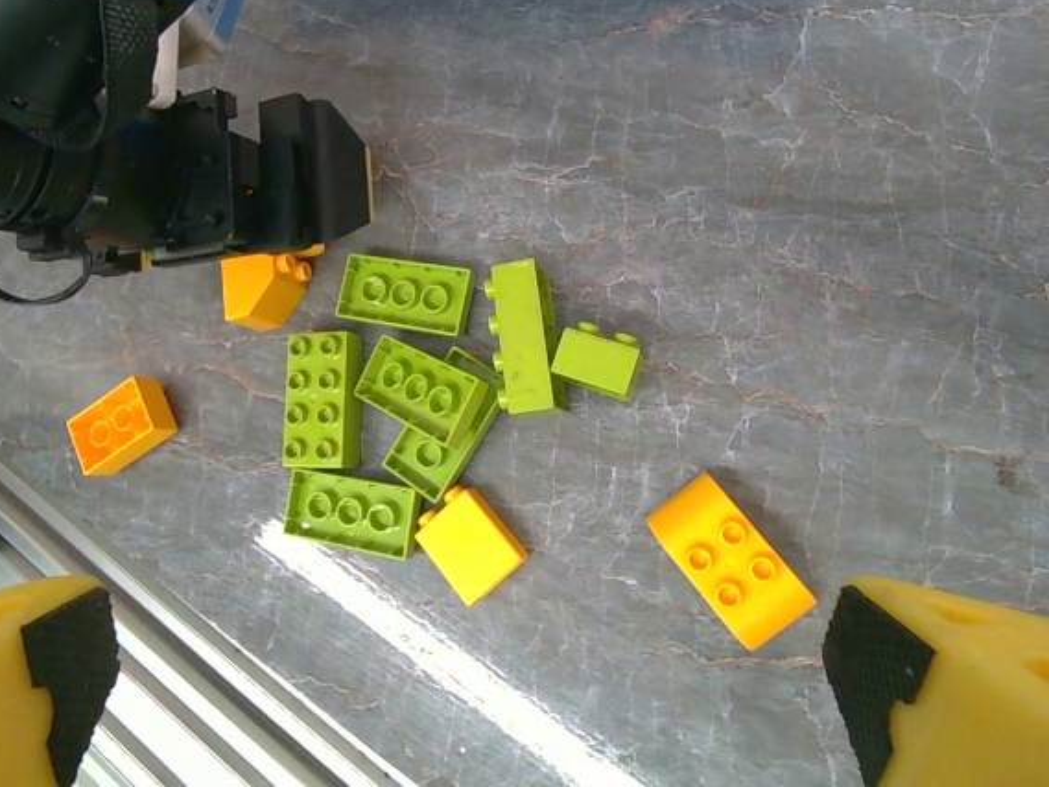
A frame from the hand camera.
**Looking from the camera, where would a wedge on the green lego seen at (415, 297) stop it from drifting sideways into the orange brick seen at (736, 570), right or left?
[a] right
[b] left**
[a] right

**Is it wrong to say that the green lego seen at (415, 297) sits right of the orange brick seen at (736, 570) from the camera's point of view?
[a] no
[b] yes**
[b] yes

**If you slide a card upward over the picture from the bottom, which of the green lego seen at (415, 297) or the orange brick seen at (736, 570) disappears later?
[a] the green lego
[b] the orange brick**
[a] the green lego

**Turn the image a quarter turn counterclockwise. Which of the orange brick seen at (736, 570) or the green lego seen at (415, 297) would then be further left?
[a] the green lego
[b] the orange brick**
[a] the green lego

